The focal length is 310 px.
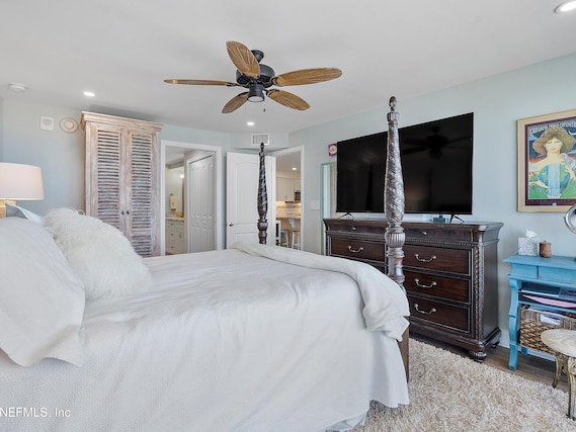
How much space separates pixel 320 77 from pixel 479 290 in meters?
2.04

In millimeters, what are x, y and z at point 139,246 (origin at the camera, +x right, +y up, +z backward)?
(-1863, -380, -3843)

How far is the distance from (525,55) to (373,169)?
5.19 feet

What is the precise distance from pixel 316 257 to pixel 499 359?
1.85m

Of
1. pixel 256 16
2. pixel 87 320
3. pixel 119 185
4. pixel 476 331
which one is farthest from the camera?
pixel 119 185

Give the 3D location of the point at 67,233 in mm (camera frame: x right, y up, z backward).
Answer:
(-971, -76, -1345)

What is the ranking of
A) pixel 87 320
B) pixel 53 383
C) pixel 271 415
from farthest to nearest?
1. pixel 271 415
2. pixel 87 320
3. pixel 53 383

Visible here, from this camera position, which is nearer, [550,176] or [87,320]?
[87,320]

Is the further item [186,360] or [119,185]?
[119,185]

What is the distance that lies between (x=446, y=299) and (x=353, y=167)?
5.88 ft

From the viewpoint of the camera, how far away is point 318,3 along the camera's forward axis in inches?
73.0

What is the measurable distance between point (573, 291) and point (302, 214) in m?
3.26

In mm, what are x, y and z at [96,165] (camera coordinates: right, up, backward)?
(-2205, 582, -3530)

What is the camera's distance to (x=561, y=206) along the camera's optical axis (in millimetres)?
2500

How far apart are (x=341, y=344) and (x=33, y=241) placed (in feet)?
4.35

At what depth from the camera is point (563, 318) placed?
2.21m

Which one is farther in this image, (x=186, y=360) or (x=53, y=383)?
(x=186, y=360)

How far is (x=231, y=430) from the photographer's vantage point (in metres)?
1.18

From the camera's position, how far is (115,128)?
12.0 ft

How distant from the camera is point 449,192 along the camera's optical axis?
292 centimetres

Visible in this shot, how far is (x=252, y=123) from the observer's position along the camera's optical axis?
4.55 m

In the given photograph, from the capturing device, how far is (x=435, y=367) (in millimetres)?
2264

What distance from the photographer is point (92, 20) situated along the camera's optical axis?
1991 millimetres
